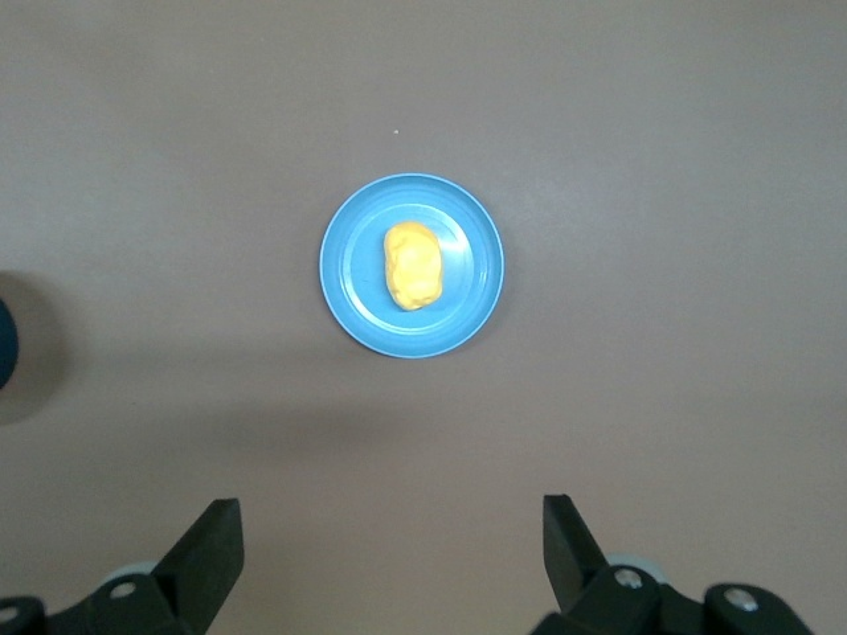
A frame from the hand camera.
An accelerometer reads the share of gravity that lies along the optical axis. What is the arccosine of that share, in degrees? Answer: 5
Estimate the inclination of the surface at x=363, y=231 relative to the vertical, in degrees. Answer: 81
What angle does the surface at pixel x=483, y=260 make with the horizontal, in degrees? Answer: 14
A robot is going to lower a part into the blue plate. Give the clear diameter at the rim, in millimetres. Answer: 182
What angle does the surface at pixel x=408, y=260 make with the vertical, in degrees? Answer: 85
